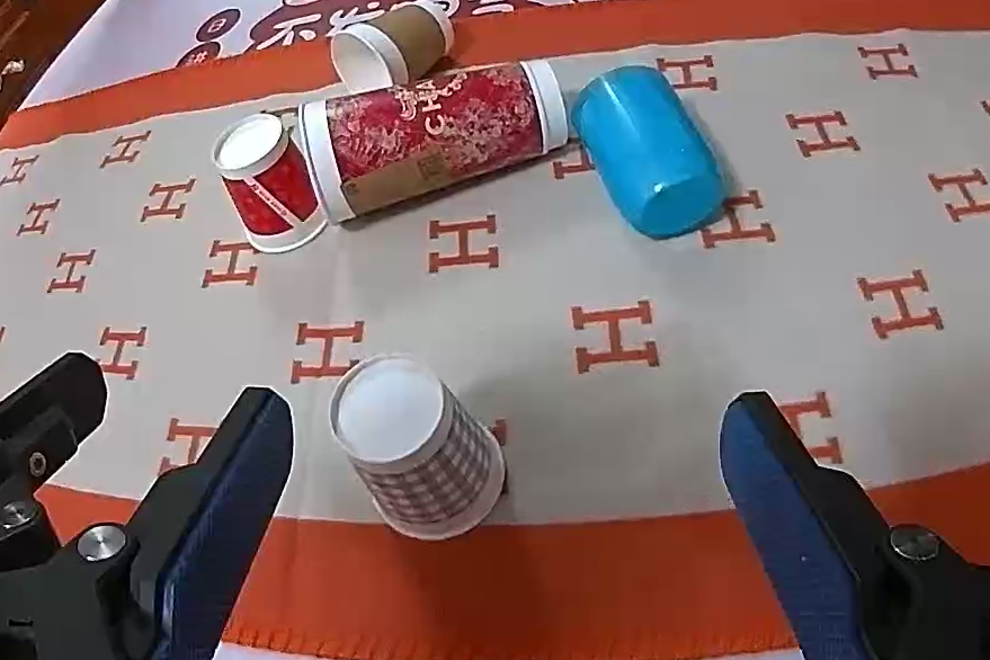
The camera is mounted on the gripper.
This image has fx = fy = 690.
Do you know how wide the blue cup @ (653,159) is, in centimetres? 6.5 centimetres or so.
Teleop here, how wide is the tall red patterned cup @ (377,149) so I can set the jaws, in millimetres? Something like 70 millimetres.
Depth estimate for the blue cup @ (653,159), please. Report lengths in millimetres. About 392 millimetres from the camera.
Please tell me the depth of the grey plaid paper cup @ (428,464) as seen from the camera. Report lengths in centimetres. About 27.9 centimetres.
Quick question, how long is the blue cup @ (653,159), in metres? Maybe 0.112 metres.
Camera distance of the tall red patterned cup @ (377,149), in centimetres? It's 42.3 centimetres away.
